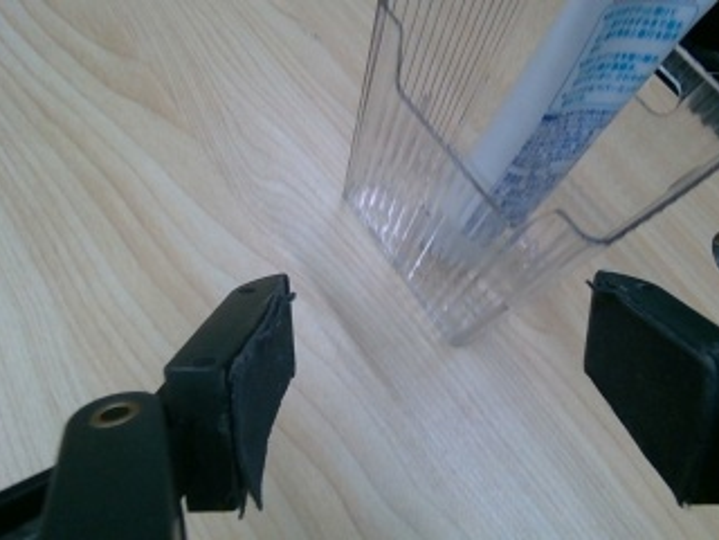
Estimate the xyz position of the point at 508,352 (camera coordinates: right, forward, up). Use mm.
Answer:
(72, 229, -39)

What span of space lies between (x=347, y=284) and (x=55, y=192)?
13.1 cm

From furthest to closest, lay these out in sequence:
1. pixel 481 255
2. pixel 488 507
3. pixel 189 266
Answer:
1. pixel 189 266
2. pixel 488 507
3. pixel 481 255

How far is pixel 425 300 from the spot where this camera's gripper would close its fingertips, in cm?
11.4

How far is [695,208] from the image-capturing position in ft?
1.009

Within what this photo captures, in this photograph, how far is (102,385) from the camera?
188mm

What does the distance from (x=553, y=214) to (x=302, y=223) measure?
13.1 cm

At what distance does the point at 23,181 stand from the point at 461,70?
200 millimetres

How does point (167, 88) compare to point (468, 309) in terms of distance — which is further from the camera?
point (167, 88)

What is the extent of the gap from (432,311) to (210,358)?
163 millimetres

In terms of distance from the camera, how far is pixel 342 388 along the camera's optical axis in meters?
0.206

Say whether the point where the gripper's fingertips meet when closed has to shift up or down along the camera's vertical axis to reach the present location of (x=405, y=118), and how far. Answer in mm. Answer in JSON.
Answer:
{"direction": "up", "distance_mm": 63}

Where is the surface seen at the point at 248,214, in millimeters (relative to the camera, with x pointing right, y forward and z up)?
(-51, 233, 26)

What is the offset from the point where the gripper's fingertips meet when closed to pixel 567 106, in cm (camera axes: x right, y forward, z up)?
(4.9, 4.1, 6.1)

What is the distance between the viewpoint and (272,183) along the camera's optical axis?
24.4 centimetres

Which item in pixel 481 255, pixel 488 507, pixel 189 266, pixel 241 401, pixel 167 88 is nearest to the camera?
pixel 241 401

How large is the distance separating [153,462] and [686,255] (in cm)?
32.4

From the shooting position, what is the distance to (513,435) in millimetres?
211

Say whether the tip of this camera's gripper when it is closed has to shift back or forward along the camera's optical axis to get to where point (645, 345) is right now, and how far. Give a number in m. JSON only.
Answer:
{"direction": "back", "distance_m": 0.034}

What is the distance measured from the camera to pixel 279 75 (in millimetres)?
278

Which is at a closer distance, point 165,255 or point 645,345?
point 645,345

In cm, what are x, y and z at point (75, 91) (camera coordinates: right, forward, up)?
(-13.5, 24.4, 8.5)

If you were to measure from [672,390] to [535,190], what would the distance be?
12.1cm

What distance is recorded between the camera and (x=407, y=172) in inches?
7.41

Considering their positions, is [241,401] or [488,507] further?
[488,507]

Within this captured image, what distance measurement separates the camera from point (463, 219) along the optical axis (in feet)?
0.560

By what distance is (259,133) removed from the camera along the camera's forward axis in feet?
0.840
